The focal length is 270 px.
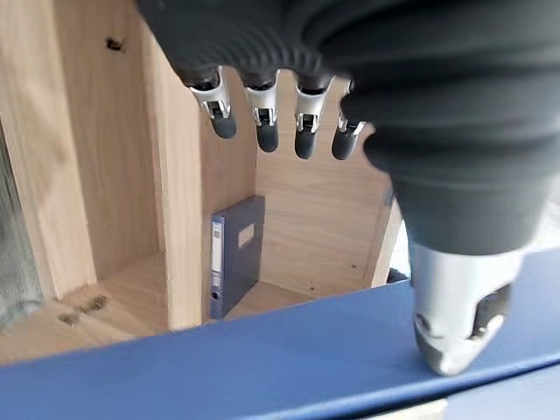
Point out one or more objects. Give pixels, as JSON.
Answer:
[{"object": "dark binder", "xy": [231, 253]}]

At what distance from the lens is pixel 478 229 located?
0.063 meters

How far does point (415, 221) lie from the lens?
0.235ft

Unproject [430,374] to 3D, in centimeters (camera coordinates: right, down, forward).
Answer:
(5.6, 5.8, 10.7)

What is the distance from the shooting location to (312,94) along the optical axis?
0.463ft

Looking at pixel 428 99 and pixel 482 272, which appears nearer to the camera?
pixel 428 99

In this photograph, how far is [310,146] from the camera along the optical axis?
0.640 ft

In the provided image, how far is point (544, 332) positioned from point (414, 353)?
6.8 cm

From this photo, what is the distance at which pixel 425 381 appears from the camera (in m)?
0.106

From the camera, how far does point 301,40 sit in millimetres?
63

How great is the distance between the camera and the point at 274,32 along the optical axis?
6.5cm

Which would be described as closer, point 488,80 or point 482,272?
point 488,80

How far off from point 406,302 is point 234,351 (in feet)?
0.290

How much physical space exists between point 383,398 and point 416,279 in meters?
0.049

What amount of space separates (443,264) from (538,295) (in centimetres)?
12.8

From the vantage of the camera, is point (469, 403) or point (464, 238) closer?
point (464, 238)

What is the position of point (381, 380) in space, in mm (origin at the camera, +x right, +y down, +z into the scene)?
(37, 60, 106)

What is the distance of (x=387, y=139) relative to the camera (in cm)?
6.5
